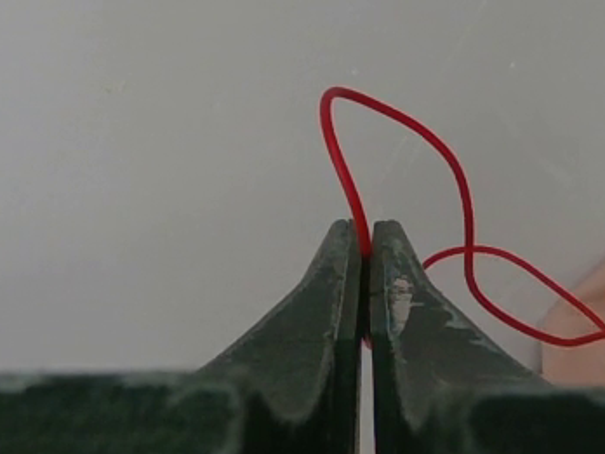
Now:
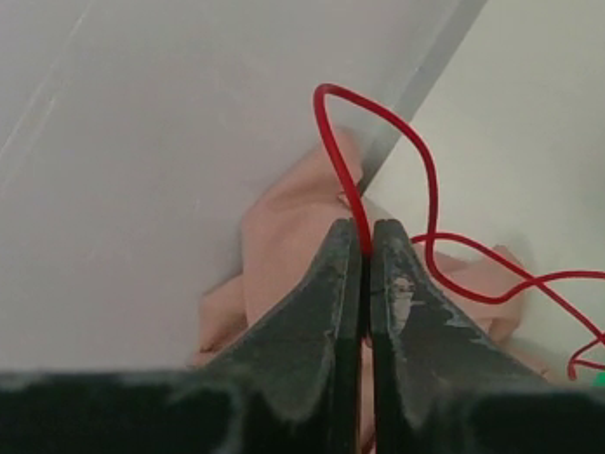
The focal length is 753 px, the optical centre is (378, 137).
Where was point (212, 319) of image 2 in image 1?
hidden
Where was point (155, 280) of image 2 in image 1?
hidden
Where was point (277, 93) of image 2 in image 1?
[576, 199]
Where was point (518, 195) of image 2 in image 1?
out of view
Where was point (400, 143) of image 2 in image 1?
out of view
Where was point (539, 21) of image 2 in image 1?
out of view
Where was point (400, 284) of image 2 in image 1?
on the gripper
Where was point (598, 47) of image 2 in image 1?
out of view
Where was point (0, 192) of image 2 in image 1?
hidden
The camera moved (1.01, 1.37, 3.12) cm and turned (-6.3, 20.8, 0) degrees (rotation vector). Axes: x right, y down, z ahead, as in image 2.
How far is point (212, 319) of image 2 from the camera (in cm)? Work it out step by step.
Match in image 1: hidden, so can't triangulate
Estimated depth ~ 53.2 cm
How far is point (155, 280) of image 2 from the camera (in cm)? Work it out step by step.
Match in image 1: hidden, so can't triangulate
Estimated depth ~ 49.6 cm
